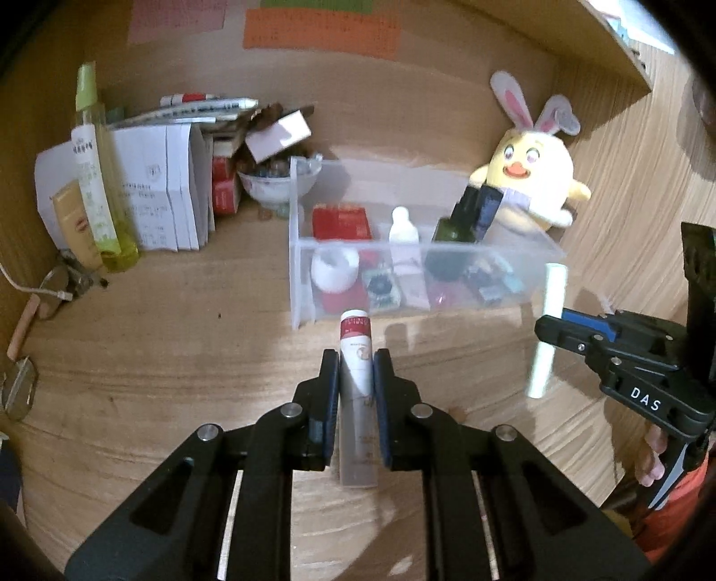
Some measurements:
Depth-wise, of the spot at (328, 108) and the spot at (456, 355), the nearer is the spot at (456, 355).
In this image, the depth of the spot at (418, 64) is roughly 29.4 cm.
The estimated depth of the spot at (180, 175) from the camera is 19.0 cm.
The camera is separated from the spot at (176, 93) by 23.6 cm.
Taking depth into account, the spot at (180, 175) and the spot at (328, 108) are 23.2 cm apart.
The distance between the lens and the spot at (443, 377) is 19.0 cm.
